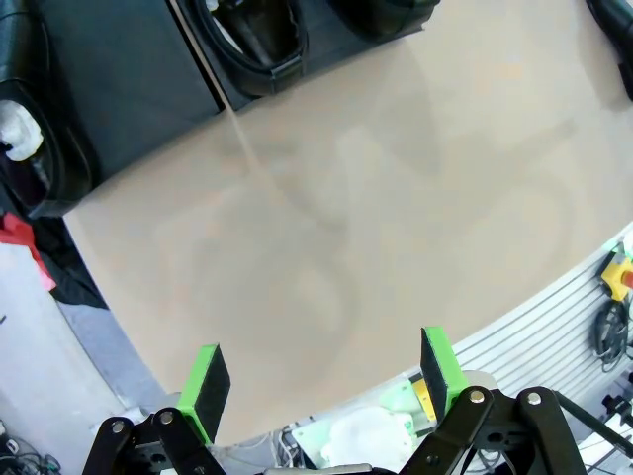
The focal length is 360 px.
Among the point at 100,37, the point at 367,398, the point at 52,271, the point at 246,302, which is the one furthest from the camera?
the point at 52,271

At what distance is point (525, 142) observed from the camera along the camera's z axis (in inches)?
16.39

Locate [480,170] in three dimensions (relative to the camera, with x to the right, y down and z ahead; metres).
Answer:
(0.203, -0.092, 0.418)

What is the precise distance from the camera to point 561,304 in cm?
63.0

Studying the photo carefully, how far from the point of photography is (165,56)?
0.28 meters

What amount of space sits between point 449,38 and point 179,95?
32.7 cm

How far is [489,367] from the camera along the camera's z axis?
0.64 metres

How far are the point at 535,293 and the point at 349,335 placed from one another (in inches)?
11.16

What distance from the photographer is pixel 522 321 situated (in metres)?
0.62

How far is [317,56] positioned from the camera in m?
0.32

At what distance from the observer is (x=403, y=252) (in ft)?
1.40

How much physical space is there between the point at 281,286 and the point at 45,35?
389 mm

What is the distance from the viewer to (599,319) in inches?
25.17

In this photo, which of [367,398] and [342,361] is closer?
[342,361]

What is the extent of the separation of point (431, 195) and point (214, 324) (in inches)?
12.10

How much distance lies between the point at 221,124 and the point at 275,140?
6.4 cm

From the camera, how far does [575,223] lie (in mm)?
447

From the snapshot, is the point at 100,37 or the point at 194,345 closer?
the point at 100,37

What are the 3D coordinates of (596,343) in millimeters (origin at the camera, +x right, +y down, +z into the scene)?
(651, 236, 642)

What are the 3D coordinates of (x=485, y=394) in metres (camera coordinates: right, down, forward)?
(0.049, 0.045, 0.093)

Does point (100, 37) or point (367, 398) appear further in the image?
point (367, 398)

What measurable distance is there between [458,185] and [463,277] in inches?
4.69

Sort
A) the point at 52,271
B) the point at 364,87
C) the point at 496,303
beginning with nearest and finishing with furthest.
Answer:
1. the point at 364,87
2. the point at 496,303
3. the point at 52,271
